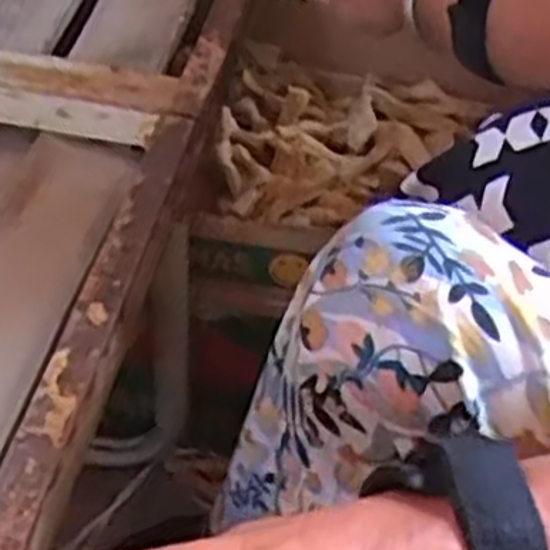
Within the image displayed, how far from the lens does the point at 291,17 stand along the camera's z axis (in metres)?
0.878

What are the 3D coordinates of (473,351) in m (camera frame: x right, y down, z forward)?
(0.066, 0.025, 0.330)

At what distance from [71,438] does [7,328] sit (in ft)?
0.217

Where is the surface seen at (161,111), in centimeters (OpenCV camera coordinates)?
(-6.4, -9.2, 55.9)

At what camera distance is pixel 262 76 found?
860 millimetres

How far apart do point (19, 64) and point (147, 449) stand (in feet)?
1.116

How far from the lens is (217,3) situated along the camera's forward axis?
25.48 inches

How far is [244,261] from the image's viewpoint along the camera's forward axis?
655 mm

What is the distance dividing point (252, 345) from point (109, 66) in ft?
0.748

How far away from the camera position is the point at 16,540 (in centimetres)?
36.4

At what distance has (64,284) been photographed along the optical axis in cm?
46.7

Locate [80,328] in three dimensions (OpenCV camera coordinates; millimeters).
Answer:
(-86, 23, 441)

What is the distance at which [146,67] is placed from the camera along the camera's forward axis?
1.953ft

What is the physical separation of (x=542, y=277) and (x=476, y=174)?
99 mm

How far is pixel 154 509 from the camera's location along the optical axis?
0.812 m

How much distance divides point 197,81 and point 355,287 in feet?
0.899

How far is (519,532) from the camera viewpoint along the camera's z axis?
9.79 inches

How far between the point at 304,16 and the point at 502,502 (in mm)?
689
